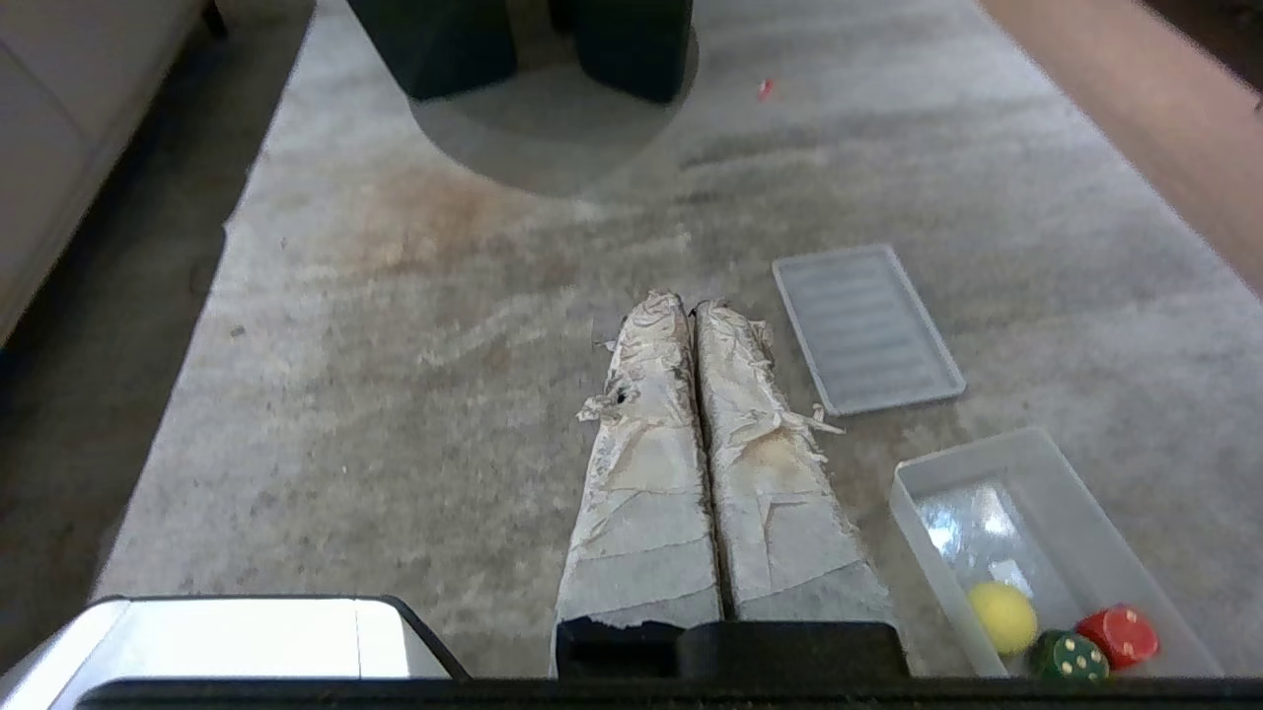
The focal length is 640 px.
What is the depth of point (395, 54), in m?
1.211
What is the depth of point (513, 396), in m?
0.867
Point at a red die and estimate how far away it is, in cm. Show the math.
Position in the image: (1116, 636)
Opposite edges: (1100, 647), (1150, 622)
Span in the image = sqrt((1150 - 1100)**2 + (647 - 622)**2) = 56 px
Real span ~ 5.3 cm
Depth = focal length * real span / span in the image = 640 * 5.3 / 56 = 60.6 cm
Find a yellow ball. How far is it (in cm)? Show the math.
Position in the image: (1001, 616)
Opposite edges: (982, 627), (1031, 603)
Span in the image = sqrt((1031 - 982)**2 + (627 - 603)**2) = 55 px
Real span ~ 5.4 cm
Depth = focal length * real span / span in the image = 640 * 5.4 / 55 = 62.8 cm
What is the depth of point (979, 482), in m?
0.745
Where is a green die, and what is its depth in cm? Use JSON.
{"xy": [1071, 658], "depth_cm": 58.3}
